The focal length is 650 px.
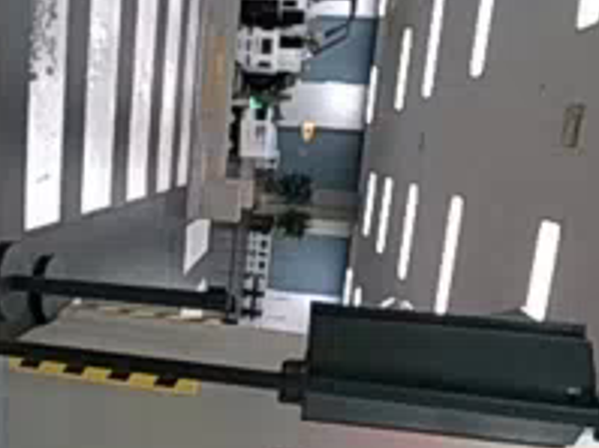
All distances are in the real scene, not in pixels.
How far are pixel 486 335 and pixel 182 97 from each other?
4607mm

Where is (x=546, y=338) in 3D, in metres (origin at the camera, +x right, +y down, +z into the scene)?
(0.622, 0.300, 1.818)

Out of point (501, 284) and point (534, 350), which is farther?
point (501, 284)

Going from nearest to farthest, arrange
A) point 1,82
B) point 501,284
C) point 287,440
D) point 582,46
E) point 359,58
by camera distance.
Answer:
point 1,82, point 287,440, point 582,46, point 501,284, point 359,58

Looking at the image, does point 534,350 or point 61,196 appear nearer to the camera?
point 534,350

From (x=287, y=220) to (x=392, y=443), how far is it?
9985 millimetres

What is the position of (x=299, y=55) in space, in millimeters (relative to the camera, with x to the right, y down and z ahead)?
(-55, -2609, 10537)

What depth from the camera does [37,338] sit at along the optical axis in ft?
8.693

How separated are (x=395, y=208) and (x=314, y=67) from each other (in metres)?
3.696

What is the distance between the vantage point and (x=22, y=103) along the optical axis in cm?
247.3

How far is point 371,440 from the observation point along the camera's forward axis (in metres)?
2.510

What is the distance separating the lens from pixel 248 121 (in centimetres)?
963.9

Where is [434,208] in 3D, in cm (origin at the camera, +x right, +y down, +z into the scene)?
(145.8, -15.3, 776.4)

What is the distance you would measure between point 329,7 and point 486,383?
36.827ft

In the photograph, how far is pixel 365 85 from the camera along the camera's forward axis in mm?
12275

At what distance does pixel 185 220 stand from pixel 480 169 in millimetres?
2878

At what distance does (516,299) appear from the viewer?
16.096 feet

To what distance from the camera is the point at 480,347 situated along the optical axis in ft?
5.884

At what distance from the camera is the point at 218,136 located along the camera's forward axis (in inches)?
305.78

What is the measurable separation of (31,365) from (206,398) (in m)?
0.728

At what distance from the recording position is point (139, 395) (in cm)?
248.8

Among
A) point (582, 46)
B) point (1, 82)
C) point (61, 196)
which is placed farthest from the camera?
point (582, 46)

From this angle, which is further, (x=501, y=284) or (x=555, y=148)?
(x=501, y=284)
